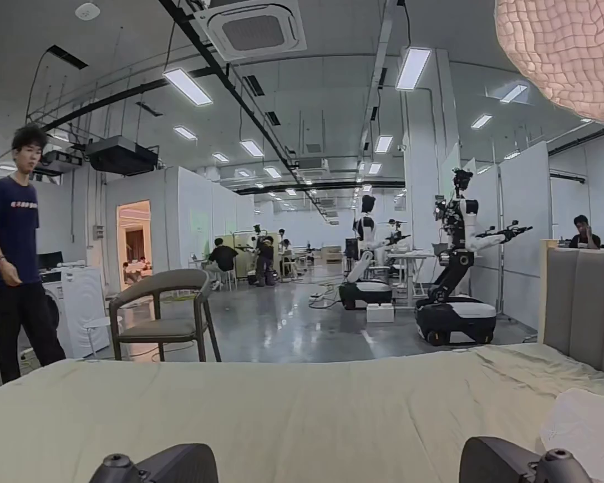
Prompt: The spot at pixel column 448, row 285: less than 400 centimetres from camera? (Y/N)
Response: Y

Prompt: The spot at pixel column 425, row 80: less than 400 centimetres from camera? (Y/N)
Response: N

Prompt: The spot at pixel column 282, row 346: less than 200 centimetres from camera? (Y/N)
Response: N

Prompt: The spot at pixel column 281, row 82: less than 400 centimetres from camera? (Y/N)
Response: N

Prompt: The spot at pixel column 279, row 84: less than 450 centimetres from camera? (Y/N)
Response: N

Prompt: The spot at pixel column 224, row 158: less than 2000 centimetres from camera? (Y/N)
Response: Y

